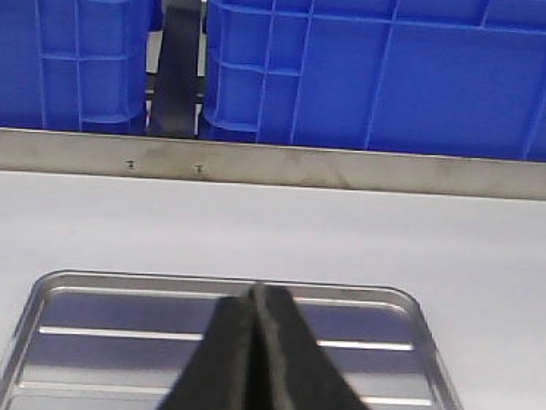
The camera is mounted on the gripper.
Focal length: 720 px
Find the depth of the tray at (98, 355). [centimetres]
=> The depth is 40.0 centimetres.
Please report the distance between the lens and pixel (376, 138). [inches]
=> 23.9 inches.
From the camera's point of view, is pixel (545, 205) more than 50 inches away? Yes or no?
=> no
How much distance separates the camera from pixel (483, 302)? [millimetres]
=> It's 491 millimetres away.
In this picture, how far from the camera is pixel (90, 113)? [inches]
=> Around 22.7 inches.
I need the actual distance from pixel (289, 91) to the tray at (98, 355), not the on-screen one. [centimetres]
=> That's roughly 26.9 centimetres.
